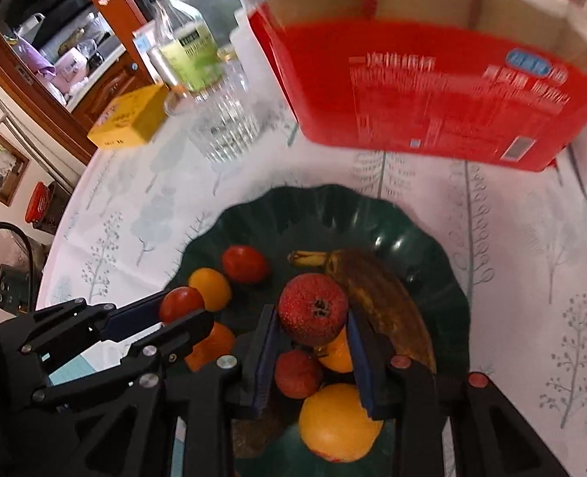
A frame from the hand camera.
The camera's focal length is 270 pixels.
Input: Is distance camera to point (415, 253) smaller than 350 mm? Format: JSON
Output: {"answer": true}
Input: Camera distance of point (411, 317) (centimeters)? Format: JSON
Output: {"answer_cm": 14.6}
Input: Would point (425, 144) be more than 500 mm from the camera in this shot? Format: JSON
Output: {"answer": false}
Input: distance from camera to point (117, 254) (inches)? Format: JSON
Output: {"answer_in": 11.1}
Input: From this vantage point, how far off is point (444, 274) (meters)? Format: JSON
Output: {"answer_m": 0.160}
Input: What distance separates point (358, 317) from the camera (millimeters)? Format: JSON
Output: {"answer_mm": 105}
